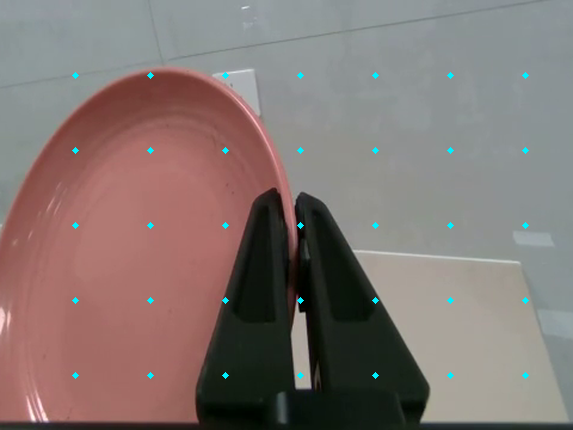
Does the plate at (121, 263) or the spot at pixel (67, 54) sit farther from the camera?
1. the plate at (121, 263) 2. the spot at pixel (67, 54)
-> 2. the spot at pixel (67, 54)
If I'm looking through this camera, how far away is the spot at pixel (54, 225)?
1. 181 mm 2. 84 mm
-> 1. 181 mm
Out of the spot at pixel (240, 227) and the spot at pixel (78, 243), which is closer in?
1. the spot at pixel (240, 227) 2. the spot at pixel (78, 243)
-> 1. the spot at pixel (240, 227)
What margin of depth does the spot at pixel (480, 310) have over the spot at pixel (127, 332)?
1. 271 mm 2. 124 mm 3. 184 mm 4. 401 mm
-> 4. 401 mm
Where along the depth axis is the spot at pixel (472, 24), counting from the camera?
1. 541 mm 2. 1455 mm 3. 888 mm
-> 1. 541 mm
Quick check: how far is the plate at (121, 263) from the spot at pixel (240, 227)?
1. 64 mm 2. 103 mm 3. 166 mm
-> 1. 64 mm
